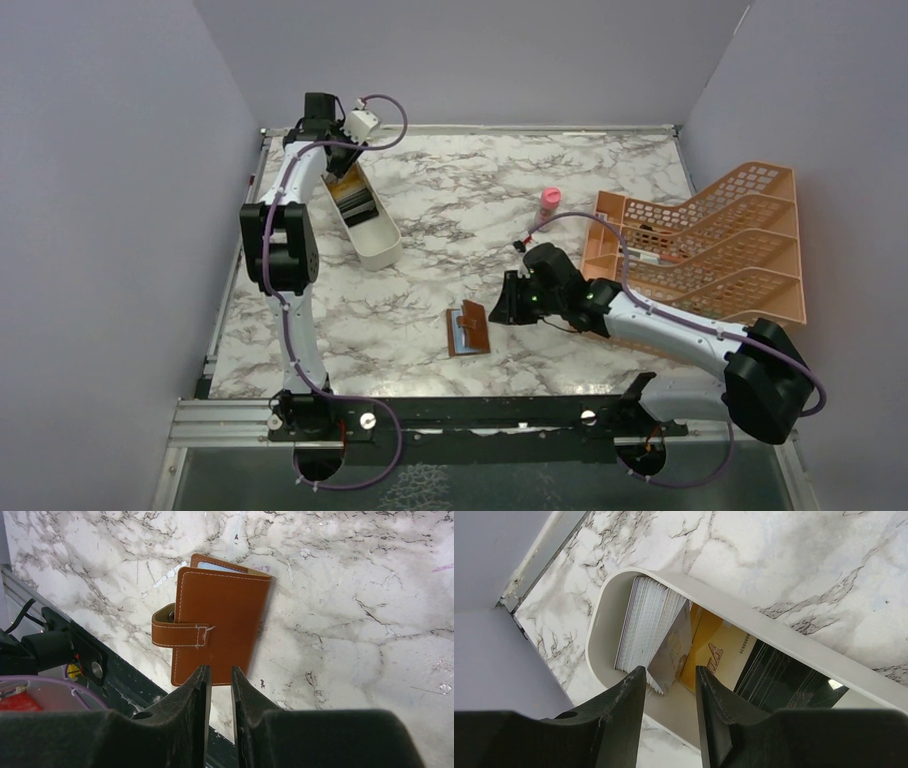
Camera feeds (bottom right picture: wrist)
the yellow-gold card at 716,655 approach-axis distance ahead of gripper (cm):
4.2
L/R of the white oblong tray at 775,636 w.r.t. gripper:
right
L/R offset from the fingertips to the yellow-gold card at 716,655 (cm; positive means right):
3.7
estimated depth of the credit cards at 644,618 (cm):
18.6
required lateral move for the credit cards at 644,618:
left
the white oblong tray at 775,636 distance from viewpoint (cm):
14.3
